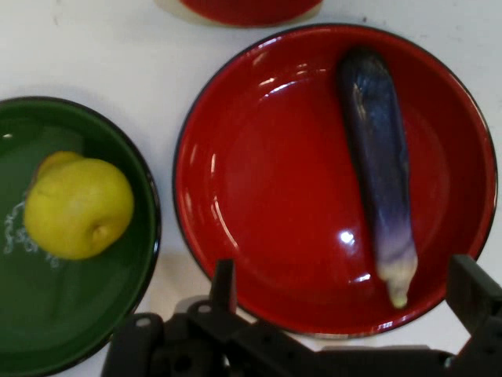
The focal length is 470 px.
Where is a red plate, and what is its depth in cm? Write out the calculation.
Position in the image: (267, 173)
Opposite edges: (336, 24), (336, 335)
Apparent span = 335 − 24 = 311 px
Real span ≈ 23.8 cm
Depth = focal length × real span ÷ apparent span = 470 × 23.8 ÷ 311 = 36.0 cm
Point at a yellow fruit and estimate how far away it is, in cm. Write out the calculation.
Position in the image: (77, 208)
Opposite edges: (62, 259), (95, 159)
Apparent span = √((95 − 62)² + (259 − 159)²) = 105 px
Real span ≈ 7.9 cm
Depth = focal length × real span ÷ apparent span = 470 × 7.9 ÷ 105 = 35.4 cm
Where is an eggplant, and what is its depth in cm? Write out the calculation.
Position in the image: (380, 165)
Opposite edges: (357, 47), (408, 290)
Apparent span = √((408 − 357)² + (290 − 47)²) = 248 px
Real span ≈ 19.3 cm
Depth = focal length × real span ÷ apparent span = 470 × 19.3 ÷ 248 = 36.6 cm
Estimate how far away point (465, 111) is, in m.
0.367
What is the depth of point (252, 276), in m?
0.374
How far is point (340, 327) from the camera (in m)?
0.341
